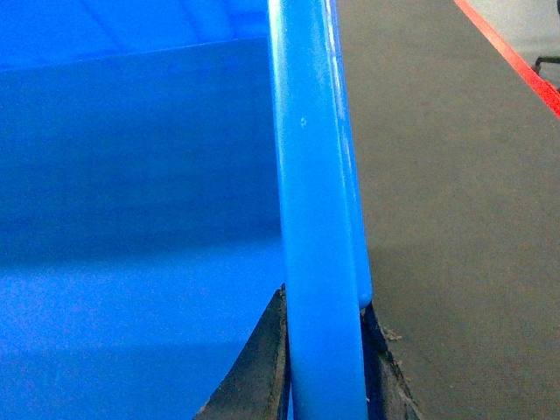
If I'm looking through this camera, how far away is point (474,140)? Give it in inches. It's 21.7in away.
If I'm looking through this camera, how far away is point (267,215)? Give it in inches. It's 9.9in away.
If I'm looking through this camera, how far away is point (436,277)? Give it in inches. It's 15.5in away.
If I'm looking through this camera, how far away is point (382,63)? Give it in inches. It's 30.0in away.
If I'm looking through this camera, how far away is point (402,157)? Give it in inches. It's 21.5in away.
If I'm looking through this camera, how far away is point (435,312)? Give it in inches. It's 14.5in away.
